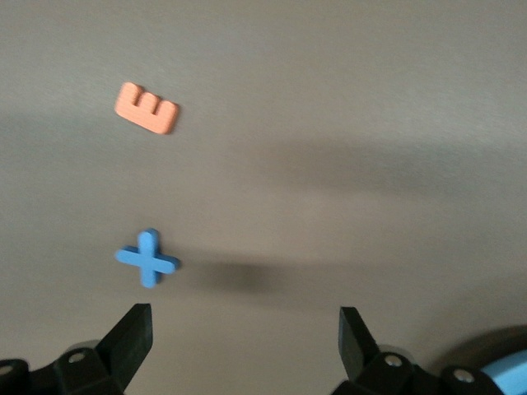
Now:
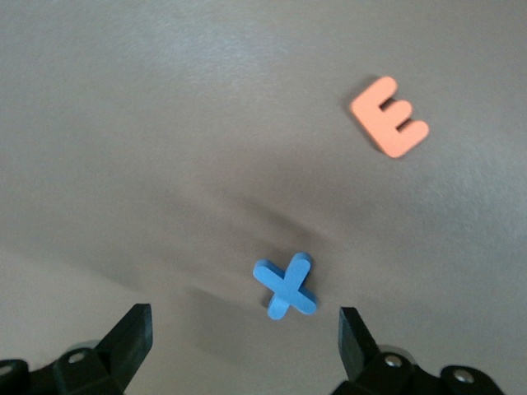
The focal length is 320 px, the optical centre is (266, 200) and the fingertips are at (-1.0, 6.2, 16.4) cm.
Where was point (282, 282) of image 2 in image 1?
[140, 256]
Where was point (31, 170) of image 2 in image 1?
out of view
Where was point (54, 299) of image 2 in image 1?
out of view
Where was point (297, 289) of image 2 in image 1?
[153, 256]
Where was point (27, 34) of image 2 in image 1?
out of view
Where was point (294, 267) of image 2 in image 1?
[142, 241]
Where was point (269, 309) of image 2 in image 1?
[142, 280]
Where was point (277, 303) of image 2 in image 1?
[144, 273]
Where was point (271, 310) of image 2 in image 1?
[143, 281]
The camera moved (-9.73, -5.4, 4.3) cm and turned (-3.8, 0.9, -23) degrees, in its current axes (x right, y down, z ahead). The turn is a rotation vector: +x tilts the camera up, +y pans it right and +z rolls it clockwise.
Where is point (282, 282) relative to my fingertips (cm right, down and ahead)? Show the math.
In image 1: (140, 256)
Lens distortion: small
With the camera's turn undone = (140, 256) rotated by (3.8, -0.9, 23) degrees = (127, 181)
Shift in x = 127 - 282 = -155 px
Pixels from centre = 127 - 266 = -139 px
Depth = (focal length * move right - pixels from centre * move ahead) / shift = (320 * (-9.73) - (-139) * 4.3) / (-155) = (-3113.6 - (-597.7)) / (-155) = -2515.9 / (-155) = 16.2 cm
Right of the camera = (x - centre x) * depth / focal length = (282 - 266) * 16.2 / 320 = 0.8 cm
Down from the camera = (y - centre y) * depth / focal length = (282 - 200) * 16.2 / 320 = 4.2 cm
From the fingertips = (right, down, depth) - fingertips = (0.8, 4.2, 16.2) - (-1.0, 6.2, 16.4) = (1.8, -2.0, -0.2) cm
If I closed now, would that point be between the fingertips? no
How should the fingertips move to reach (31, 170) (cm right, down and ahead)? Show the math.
In image 1: out of view, so can't triangulate
Estimated depth: about 16.7 cm
Right of the camera = (x - centre x) * depth / focal length = (31 - 266) * 16.7 / 320 = -12.3 cm
Down from the camera = (y - centre y) * depth / focal length = (170 - 200) * 16.7 / 320 = -1.6 cm
From the fingertips = (right, down, depth) - fingertips = (-12.3, -1.6, 16.7) - (-1.0, 6.2, 16.4) = (-11.3, -7.8, 0.3) cm
If I closed now, would that point be between the fingertips? no
